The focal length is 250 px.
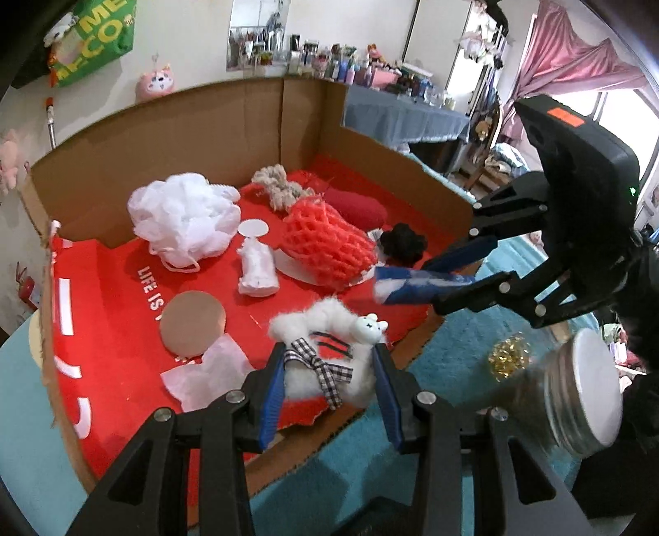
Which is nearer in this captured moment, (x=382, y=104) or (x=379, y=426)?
(x=379, y=426)

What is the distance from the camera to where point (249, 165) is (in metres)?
0.271

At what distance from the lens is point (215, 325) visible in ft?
0.546

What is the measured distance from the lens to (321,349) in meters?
0.122

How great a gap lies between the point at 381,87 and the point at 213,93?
1333mm

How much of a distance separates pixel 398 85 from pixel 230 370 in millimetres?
1574

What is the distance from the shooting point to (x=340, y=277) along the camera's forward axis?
7.68 inches

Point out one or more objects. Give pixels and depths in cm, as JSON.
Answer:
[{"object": "red liner", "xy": [124, 289], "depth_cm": 17.5}]

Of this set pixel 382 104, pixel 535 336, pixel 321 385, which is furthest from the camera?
pixel 382 104

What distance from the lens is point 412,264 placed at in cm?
24.4

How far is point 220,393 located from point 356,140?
302mm

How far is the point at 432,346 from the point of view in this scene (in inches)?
7.82

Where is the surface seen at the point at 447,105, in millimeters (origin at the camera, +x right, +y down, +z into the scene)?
(707, -1094, 1116)

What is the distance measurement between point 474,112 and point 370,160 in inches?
78.62

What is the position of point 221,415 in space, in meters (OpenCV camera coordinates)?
(-0.033, 0.040, 0.065)

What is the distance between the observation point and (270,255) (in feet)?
0.664

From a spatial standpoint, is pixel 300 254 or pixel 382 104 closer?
pixel 300 254

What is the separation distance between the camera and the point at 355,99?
0.672 m
